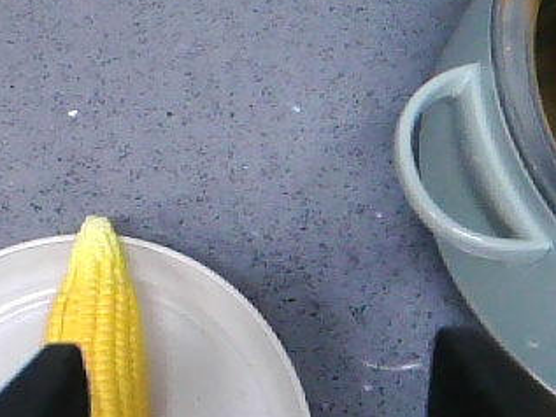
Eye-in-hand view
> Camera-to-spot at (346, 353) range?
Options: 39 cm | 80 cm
39 cm
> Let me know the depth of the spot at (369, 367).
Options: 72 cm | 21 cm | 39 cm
39 cm
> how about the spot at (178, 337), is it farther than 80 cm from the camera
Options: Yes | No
No
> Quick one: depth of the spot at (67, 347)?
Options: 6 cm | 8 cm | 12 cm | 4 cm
12 cm
